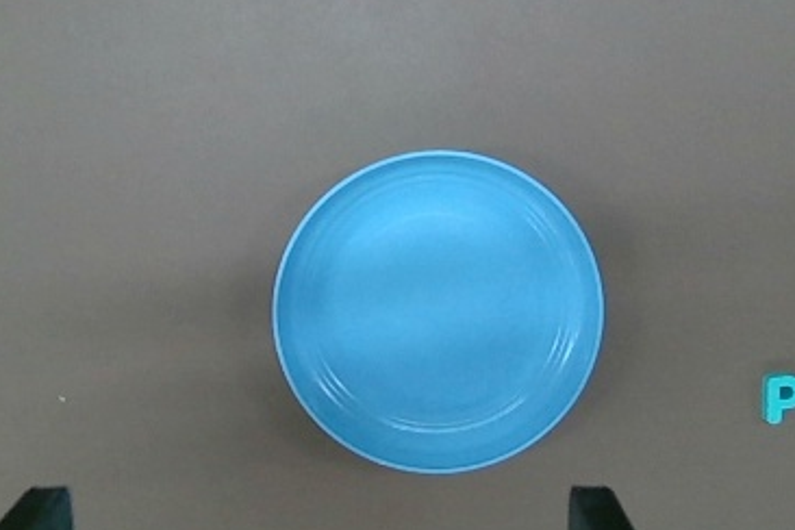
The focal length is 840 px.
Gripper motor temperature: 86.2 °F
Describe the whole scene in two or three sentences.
An empty blue plate rests on a plain grey-brown surface, seen from above. A turquoise letter P is partly in view at the right edge. Two dark gripper tips show at the bottom left and bottom right of the view.

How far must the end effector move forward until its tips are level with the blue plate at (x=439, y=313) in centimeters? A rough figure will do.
35

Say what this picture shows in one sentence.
A blue plate sits on a plain grey-brown surface, with a turquoise letter P at the right edge and dark gripper tips at the bottom.

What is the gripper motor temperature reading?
86.2 °F

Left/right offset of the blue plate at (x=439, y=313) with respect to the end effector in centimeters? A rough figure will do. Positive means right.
5

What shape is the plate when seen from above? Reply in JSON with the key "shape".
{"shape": "round"}

